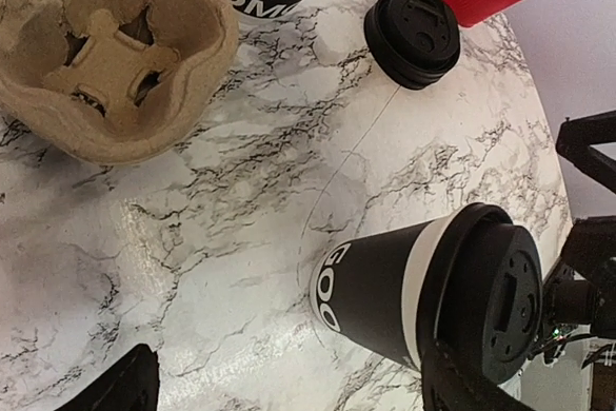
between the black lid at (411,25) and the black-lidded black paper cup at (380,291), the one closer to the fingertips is the black-lidded black paper cup.
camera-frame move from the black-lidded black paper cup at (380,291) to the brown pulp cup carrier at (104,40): 0.138 m to the left, 0.122 m up and 0.021 m forward
